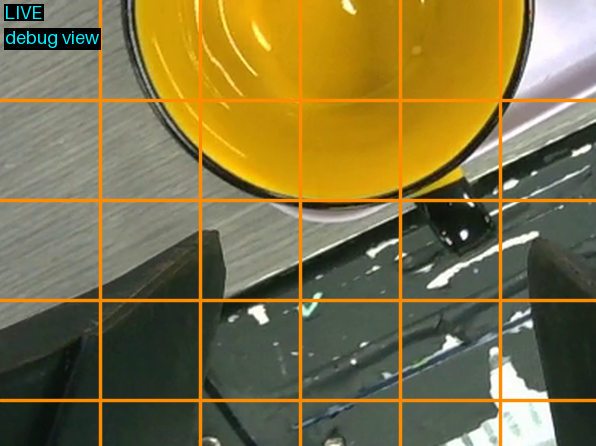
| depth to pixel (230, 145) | 5.9 inches |
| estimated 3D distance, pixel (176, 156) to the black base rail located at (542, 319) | 5.9 inches |
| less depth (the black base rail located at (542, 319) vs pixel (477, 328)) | the black base rail located at (542, 319) |
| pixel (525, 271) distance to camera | 9.9 inches |
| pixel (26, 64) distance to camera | 8.8 inches |
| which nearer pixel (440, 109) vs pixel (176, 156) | pixel (440, 109) |
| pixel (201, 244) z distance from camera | 5.4 inches |
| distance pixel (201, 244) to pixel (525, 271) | 6.4 inches |
